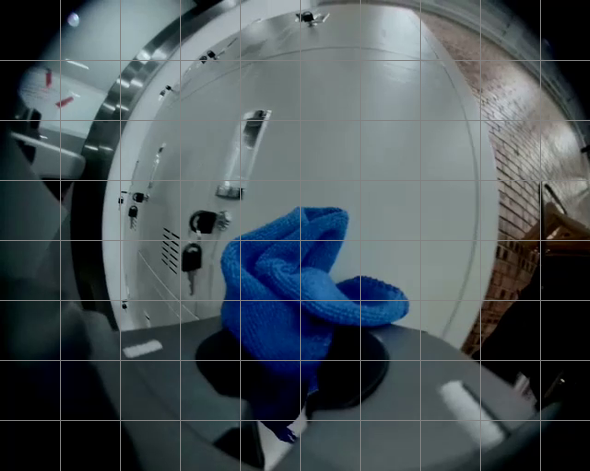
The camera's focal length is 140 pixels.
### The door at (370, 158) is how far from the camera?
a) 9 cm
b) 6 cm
a

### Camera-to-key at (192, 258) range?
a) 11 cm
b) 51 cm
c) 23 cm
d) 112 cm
a

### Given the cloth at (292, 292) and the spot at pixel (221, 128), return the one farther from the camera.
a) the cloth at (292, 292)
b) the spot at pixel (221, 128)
b

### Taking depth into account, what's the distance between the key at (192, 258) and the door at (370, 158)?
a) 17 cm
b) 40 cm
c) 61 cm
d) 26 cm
a

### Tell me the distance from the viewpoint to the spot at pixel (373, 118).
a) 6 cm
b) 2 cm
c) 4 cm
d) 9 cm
d

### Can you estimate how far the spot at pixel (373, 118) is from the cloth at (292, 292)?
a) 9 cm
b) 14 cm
b

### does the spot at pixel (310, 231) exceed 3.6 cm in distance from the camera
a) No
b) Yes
b

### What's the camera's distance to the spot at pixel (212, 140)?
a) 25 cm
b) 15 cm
b

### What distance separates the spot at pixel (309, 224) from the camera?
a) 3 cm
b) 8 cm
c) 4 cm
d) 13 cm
b

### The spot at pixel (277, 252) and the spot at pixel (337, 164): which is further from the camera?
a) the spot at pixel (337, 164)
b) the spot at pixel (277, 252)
a

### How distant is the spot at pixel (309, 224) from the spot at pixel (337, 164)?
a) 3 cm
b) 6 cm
b

